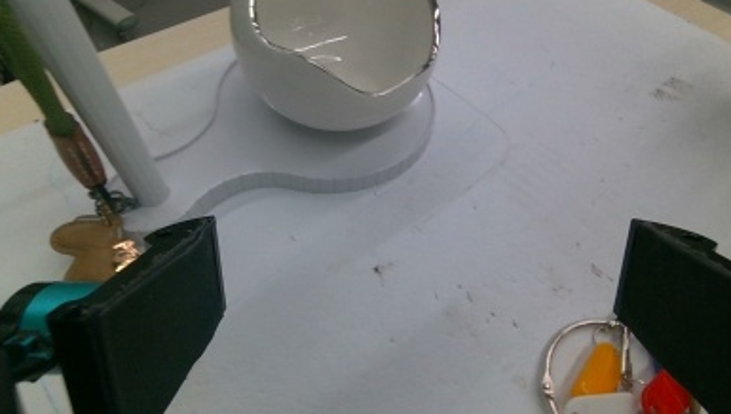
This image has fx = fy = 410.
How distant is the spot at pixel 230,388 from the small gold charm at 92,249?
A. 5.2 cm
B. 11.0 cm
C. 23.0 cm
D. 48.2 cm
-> B
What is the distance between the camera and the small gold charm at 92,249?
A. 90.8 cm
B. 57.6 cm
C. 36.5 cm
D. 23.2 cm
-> D
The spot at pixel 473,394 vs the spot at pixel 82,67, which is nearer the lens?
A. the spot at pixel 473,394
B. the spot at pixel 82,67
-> B
